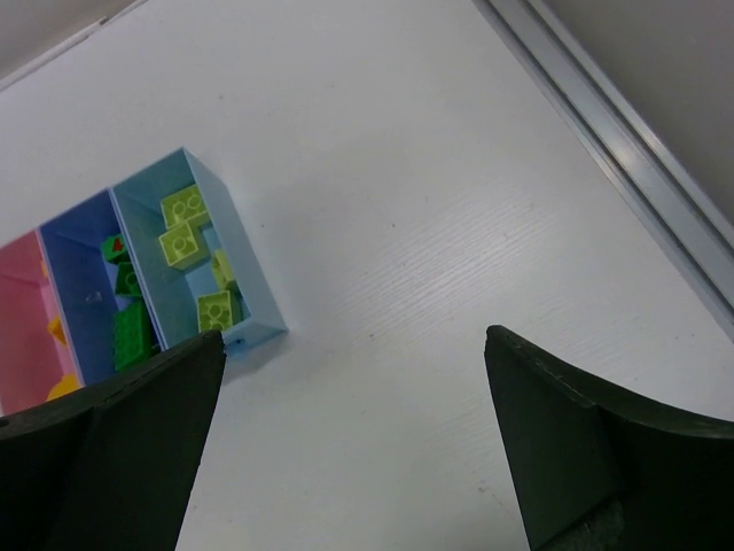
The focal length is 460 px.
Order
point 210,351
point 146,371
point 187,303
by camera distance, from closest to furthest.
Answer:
point 146,371
point 210,351
point 187,303

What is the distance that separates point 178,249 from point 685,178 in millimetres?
450

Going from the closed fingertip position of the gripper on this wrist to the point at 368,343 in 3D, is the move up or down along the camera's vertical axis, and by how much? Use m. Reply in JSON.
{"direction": "down", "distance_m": 0.036}

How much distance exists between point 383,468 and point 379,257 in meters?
0.176

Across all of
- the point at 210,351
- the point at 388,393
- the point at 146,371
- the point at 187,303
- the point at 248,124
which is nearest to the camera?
the point at 146,371

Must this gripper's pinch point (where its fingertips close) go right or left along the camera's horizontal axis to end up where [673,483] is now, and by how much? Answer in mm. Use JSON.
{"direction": "right", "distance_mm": 44}

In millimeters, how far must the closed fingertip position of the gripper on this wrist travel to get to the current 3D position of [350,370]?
244

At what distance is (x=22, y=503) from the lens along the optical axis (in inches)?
2.51

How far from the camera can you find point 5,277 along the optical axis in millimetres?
418

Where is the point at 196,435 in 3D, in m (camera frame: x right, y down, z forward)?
(-0.048, 0.044, 0.126)

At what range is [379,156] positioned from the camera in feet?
1.384

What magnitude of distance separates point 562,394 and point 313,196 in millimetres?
361

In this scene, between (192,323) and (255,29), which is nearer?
(192,323)

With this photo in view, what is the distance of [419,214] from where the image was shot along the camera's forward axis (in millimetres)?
404

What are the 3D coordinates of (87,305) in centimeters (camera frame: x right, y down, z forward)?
(-24.7, 2.4, 39.4)

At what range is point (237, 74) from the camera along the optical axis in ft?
1.540

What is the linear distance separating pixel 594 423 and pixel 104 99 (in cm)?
57.7

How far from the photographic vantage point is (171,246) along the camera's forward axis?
410 millimetres

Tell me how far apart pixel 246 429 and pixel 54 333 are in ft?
0.665

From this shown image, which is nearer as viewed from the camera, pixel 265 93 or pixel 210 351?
pixel 210 351

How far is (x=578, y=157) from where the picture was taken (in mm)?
389

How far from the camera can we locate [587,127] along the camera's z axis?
0.403 metres

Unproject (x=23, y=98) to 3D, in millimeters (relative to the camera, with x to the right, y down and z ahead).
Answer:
(-398, -208, 516)

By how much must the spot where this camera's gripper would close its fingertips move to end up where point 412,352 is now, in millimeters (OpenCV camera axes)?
(41, 43, 231)

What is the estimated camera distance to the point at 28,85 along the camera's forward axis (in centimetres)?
51.9

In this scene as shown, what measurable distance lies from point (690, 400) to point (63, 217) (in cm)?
52.8

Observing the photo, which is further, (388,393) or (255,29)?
(255,29)
